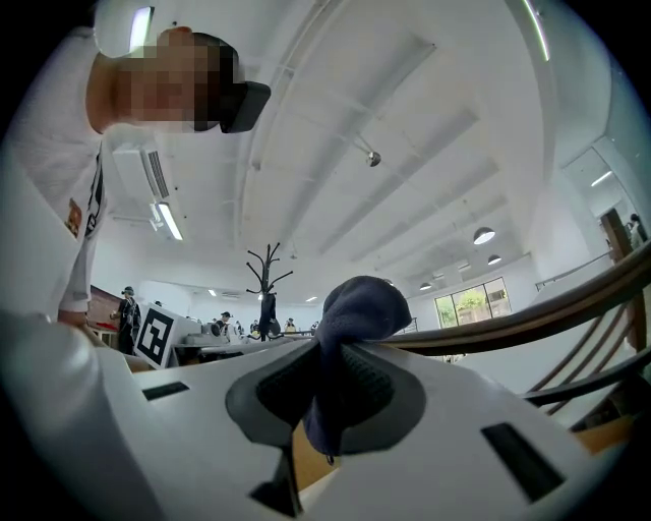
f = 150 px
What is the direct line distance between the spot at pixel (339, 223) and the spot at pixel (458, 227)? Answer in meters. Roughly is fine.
~4.4 metres
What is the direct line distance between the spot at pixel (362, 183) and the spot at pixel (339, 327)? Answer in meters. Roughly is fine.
~4.2 metres
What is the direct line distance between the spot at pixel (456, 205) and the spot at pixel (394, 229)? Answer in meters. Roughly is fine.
~2.2 metres
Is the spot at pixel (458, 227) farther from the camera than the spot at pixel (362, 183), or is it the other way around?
the spot at pixel (458, 227)
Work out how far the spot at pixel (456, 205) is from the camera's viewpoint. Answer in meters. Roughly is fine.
~3.8 metres
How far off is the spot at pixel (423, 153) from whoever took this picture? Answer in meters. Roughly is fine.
~2.8 metres
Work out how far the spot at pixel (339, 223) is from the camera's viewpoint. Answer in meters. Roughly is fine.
~4.9 metres
